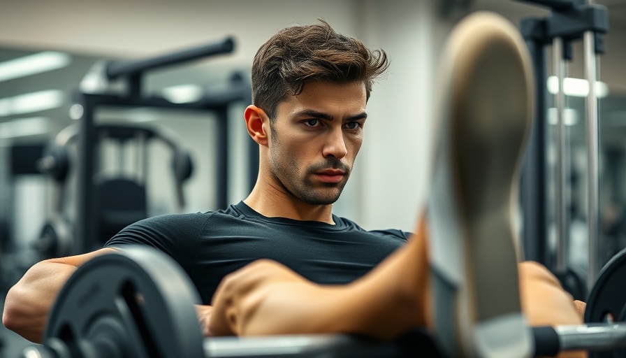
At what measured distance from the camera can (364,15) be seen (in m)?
6.20

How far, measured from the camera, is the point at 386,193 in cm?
604

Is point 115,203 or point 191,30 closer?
point 115,203

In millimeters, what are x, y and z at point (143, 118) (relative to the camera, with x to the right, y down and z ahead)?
(-1590, -567, 7113)

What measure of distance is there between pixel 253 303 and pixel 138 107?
9.96 feet

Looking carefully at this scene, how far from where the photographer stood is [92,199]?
362 centimetres

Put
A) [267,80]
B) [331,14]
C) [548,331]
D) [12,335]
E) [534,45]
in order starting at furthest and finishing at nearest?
[331,14] > [12,335] > [534,45] > [267,80] > [548,331]

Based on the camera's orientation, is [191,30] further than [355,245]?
Yes

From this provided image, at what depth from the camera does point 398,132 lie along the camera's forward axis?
5.95 m

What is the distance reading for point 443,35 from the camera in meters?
5.98

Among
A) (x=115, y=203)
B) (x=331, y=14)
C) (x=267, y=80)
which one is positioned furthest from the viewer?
(x=331, y=14)

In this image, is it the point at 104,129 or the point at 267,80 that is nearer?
the point at 267,80

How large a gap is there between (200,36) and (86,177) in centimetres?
218

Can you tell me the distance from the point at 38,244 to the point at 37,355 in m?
3.29

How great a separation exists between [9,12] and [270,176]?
12.6 ft

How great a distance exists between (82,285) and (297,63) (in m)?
0.67

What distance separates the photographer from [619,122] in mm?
8742

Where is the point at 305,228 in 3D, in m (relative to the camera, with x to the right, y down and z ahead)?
(-0.01, 0.10, 1.48)

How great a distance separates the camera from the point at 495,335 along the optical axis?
0.71m

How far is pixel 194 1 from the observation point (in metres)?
5.47

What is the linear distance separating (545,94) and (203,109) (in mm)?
2132

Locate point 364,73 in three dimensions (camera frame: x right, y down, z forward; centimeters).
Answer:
(10, -20, 146)

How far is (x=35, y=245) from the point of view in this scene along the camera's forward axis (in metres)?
3.98
